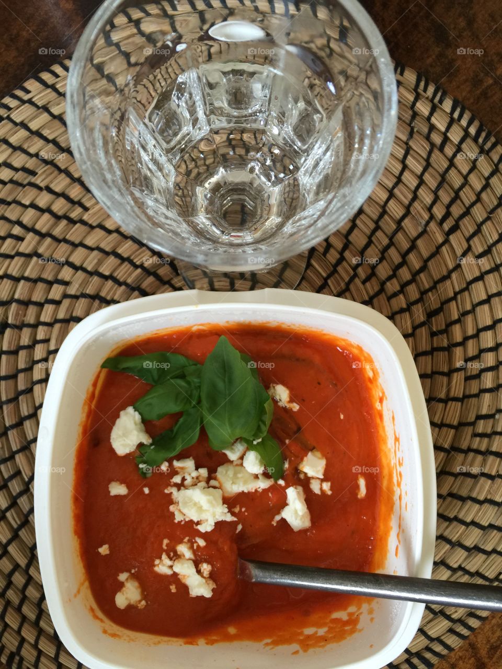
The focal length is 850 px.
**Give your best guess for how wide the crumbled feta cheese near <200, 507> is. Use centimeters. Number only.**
1.5

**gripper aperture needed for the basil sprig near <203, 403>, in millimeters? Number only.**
56

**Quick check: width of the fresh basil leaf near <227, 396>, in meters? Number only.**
0.019

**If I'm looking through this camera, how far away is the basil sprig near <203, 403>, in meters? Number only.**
0.296

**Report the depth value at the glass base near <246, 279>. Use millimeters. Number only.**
338

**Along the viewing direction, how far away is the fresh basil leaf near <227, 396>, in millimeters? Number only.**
293

